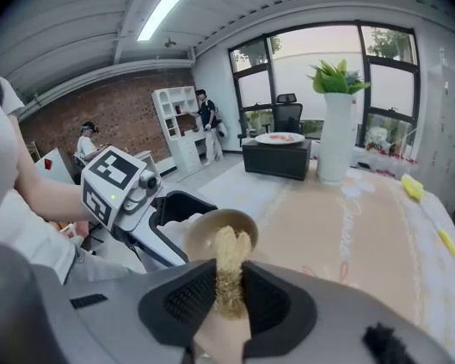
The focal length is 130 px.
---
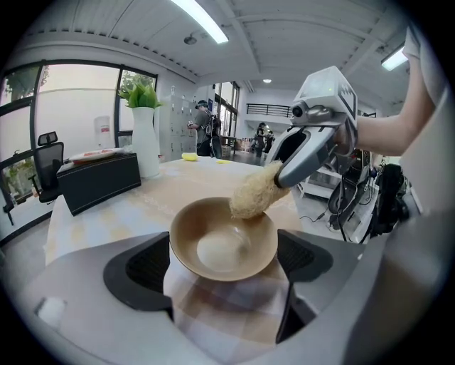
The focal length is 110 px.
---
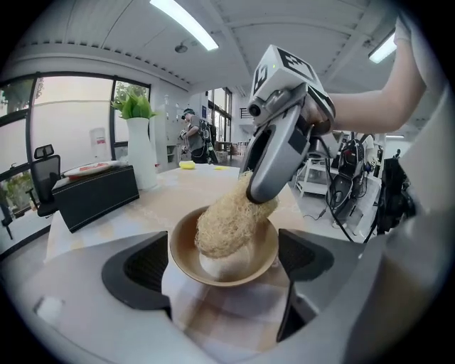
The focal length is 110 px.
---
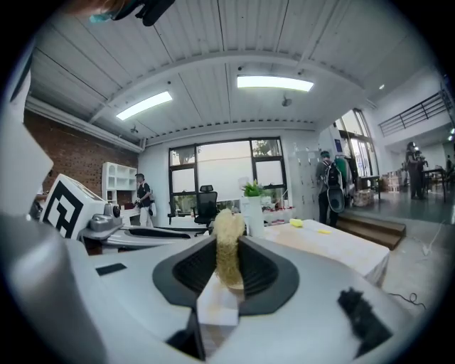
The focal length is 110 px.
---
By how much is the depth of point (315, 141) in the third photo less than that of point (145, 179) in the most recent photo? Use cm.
273 centimeters

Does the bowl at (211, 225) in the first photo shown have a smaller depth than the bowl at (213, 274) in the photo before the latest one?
no

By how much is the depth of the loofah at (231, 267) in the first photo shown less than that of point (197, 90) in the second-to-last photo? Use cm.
263 centimeters

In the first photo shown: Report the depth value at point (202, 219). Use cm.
21 centimeters

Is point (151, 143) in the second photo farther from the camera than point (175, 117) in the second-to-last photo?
no

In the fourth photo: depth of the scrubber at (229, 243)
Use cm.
9 centimeters

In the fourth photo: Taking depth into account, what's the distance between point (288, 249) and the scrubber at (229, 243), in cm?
5 centimeters

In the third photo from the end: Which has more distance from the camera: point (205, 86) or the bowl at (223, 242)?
point (205, 86)

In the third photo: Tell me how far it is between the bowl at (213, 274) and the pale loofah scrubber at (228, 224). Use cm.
7 centimeters

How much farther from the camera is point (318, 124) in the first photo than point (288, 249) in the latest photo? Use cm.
193 centimeters

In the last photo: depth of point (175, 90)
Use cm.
145 centimeters

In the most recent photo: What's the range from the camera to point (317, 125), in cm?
257 centimeters

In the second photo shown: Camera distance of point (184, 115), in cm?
232 centimeters

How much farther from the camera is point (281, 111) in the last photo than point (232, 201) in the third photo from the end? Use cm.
214 centimeters

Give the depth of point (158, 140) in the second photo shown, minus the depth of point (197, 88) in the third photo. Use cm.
-36 centimeters

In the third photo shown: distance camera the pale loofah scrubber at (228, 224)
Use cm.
10 centimeters

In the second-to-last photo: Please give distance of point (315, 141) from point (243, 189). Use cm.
12 centimeters

